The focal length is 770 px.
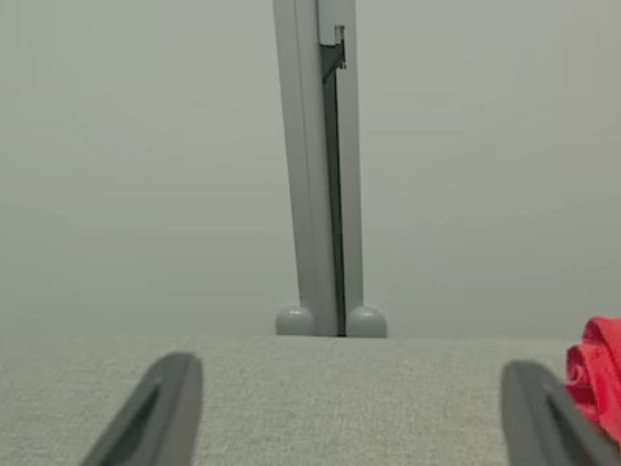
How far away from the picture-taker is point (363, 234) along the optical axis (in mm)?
708

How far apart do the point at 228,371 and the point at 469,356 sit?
134 mm

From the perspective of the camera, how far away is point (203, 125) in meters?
0.69

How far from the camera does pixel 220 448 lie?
33.1 cm

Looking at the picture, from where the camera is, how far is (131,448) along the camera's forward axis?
89 mm

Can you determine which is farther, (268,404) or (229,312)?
(229,312)

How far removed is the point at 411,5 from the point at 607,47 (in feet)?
0.52

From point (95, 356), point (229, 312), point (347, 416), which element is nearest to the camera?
point (347, 416)

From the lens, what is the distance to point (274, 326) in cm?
75.3

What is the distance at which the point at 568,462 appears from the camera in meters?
0.08

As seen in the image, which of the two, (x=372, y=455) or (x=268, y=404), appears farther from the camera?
(x=268, y=404)

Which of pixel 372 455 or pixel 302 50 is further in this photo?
pixel 302 50

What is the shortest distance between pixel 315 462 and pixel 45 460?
11.9 centimetres

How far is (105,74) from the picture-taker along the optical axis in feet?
2.28

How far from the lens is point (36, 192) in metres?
0.75

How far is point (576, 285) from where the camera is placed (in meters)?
0.68

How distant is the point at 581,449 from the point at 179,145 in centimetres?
64.5

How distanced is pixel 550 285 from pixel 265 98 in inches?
12.00

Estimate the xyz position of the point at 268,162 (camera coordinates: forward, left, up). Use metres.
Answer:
(0.697, 0.038, 0.062)

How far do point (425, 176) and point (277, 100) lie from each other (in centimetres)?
14.3

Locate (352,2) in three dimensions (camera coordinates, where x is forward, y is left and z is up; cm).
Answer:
(63.9, -3.4, 18.3)

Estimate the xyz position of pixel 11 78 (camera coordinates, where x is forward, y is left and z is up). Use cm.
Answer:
(71.1, 26.4, 13.4)

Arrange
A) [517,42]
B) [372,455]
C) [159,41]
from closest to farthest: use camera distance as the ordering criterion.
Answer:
[372,455], [517,42], [159,41]
